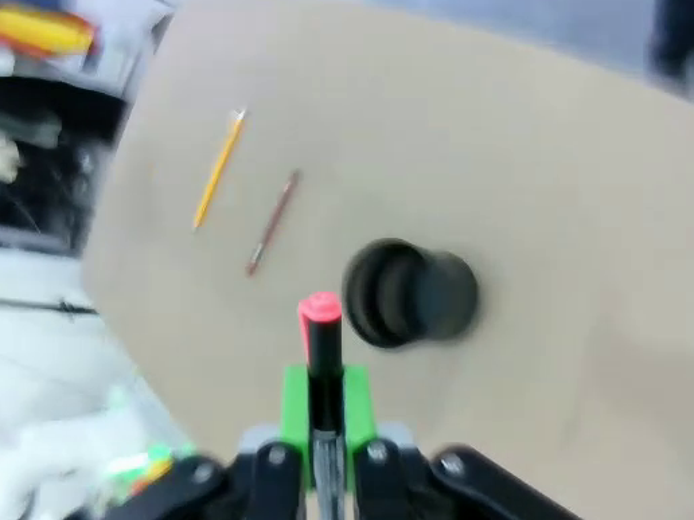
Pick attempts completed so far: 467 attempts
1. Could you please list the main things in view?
Table, pens or pencils, black cup-like object, gripper holding a marker-like item
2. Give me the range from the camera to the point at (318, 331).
approximately 126 mm
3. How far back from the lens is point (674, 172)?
approximately 334 mm
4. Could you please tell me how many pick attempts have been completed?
So far, 467 attempts have been completed.
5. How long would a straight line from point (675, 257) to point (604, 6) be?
approximately 1271 mm
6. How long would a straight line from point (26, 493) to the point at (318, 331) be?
approximately 851 mm
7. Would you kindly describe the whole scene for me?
A gripper with green fingers holds a black and clear item with a pink top above a beige table. On the table lie a yellow pencil-like item, a dark red one and a black cup-like object. The background at the left is cluttered and blurry.
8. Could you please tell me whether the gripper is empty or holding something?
The gripper is holding a slim black item with a pink top.
